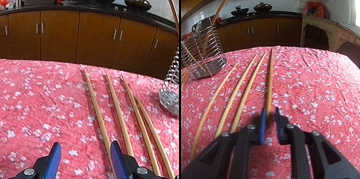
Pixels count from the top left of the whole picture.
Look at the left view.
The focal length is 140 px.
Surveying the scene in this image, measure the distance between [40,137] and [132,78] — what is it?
0.257 m

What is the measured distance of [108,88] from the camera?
27.8 cm

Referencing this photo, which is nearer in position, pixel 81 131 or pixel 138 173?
pixel 138 173

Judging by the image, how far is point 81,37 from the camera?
126.6cm

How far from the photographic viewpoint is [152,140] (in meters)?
0.183

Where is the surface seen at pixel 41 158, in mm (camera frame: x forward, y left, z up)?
(86, 35, -49)

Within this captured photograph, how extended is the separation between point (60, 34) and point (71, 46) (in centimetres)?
16.5

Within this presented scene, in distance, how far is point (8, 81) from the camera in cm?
25.6

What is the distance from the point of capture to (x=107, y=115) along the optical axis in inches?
8.42

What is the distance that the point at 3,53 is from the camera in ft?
4.443

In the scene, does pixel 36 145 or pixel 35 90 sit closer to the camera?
pixel 36 145

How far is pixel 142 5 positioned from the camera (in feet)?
3.901

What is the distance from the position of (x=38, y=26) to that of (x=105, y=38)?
0.656 meters

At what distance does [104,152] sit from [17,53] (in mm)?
1541

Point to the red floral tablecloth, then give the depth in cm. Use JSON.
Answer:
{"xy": [8, 121], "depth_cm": 17.5}

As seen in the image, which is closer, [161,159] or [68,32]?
[161,159]

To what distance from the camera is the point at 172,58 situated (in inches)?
51.60

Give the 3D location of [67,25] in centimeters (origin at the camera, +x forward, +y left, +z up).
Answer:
(119.8, 20.5, 61.0)
